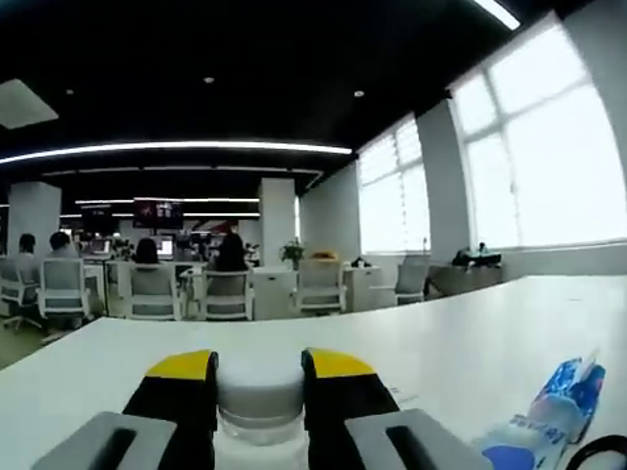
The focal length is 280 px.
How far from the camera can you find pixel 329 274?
9.604 feet

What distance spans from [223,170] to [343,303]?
3.180 m

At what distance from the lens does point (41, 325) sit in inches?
77.04

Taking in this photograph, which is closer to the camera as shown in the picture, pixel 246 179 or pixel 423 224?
pixel 423 224

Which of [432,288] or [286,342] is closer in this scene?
[286,342]

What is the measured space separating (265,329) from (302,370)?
2.452 feet

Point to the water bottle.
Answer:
(260, 389)

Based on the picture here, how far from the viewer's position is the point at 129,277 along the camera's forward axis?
209.2 cm

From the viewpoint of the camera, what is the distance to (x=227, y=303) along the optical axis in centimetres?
251.6

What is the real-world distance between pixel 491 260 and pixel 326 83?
2.519m

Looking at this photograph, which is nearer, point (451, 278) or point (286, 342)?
point (286, 342)

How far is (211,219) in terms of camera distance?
14.961 ft

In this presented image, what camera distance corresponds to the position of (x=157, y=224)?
3886 millimetres

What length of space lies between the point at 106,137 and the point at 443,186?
467.2cm

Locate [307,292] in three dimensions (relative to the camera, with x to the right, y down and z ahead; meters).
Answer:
(-0.053, 0.601, 2.868)

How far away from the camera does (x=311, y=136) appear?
4164mm

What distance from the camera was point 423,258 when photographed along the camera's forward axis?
2.556m

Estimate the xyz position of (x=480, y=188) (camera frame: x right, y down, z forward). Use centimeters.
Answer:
(165.9, -41.7, 236.6)
